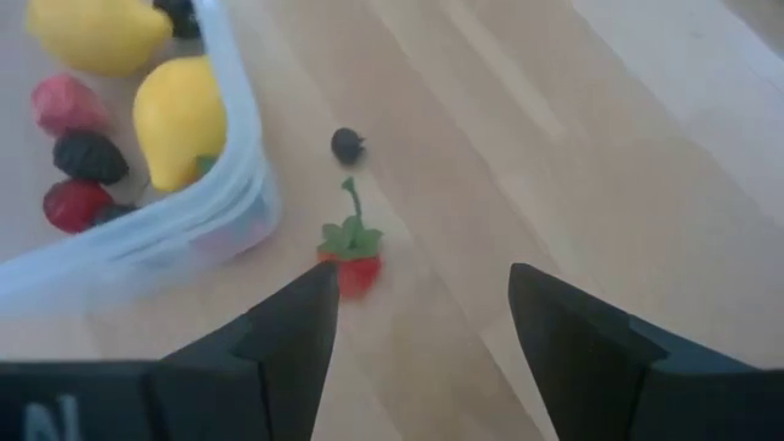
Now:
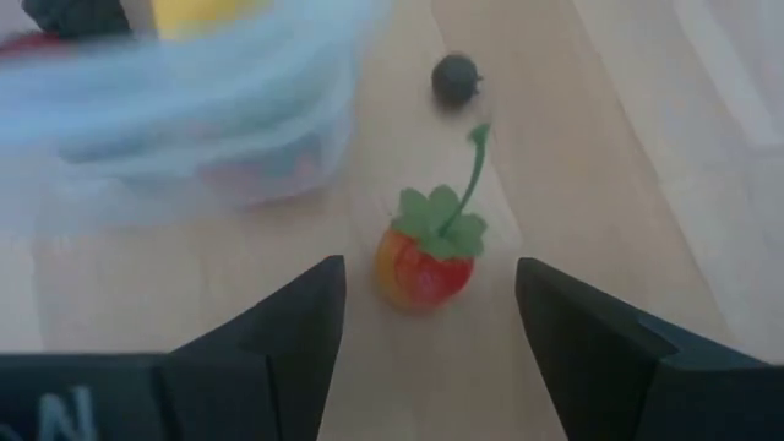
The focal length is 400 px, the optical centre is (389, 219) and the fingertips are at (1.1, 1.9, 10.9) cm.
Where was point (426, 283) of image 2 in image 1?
[350, 279]
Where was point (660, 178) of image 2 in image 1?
[495, 173]
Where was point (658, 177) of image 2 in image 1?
[493, 172]
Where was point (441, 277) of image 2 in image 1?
[357, 273]
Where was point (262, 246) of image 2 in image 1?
[238, 284]
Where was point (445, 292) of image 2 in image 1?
[365, 282]
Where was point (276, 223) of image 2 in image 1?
[244, 267]
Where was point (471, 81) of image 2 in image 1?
[356, 143]
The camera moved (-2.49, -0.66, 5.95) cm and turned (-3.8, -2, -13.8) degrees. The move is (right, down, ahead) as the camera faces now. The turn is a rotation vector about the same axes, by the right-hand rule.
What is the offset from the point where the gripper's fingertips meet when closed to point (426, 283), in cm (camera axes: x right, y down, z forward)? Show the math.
Same point in image 1: (350, 279)
Lens distortion: small
Corrected for the turn = (350, 279) rotated by (3.8, 2, 13.8) degrees = (354, 243)
Disparity in x = 354 − 426 = -72 px
Pixels from centre = 354 − 389 = -35 px
Depth = (focal length × move right − pixels from centre × move ahead) / disparity = (400 × (-2.49) − (-35) × 5.95) / (-72) = (-996 − (-208.25)) / (-72) = -787.75 / (-72) = 10.9 cm
Right of the camera = (x − centre x) × depth / focal length = (426 − 389) × 10.9 / 400 = 1.0 cm
Down from the camera = (y − centre y) × depth / focal length = (283 − 219) × 10.9 / 400 = 1.7 cm
Offset = (right, down, depth) − fingertips = (1.0, 1.7, 10.9) − (1.1, 1.9, 10.9) = (-0.1, -0.2, 0.0) cm
Between the fingers? yes
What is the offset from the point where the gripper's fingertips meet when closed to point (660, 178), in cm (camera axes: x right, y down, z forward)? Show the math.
Same point in image 1: (495, 173)
Lens distortion: small
Corrected for the turn = (495, 173) rotated by (3.8, 2, 13.8) degrees = (522, 174)
Disparity in x = 522 − 660 = -138 px
Pixels from centre = 522 − 389 = 133 px
Depth = (focal length × move right − pixels from centre × move ahead) / disparity = (400 × (-2.49) − 133 × 5.95) / (-138) = (-996 − 791.35) / (-138) = -1787.35 / (-138) = 13.0 cm
Right of the camera = (x − centre x) × depth / focal length = (660 − 389) × 13.0 / 400 = 8.8 cm
Down from the camera = (y − centre y) × depth / focal length = (178 − 219) × 13.0 / 400 = -1.3 cm
Offset = (right, down, depth) − fingertips = (8.8, -1.3, 13.0) − (1.1, 1.9, 10.9) = (7.7, -3.2, 2.1) cm
Between the fingers? no
